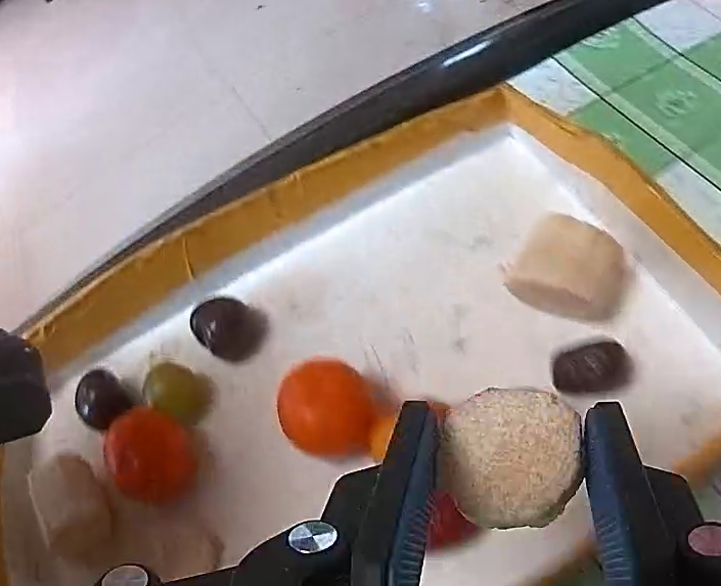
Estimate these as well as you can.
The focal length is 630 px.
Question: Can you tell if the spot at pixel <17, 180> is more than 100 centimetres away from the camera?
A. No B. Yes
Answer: B. Yes

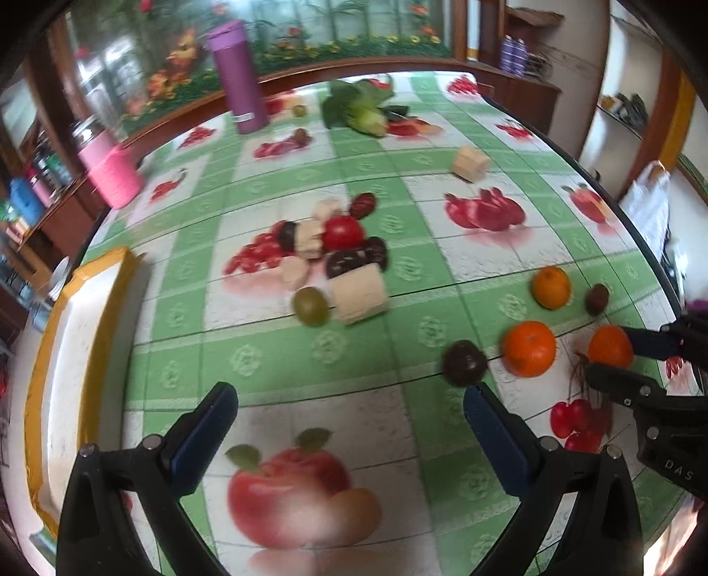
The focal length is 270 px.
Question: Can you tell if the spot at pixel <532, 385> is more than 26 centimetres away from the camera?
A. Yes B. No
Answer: B. No

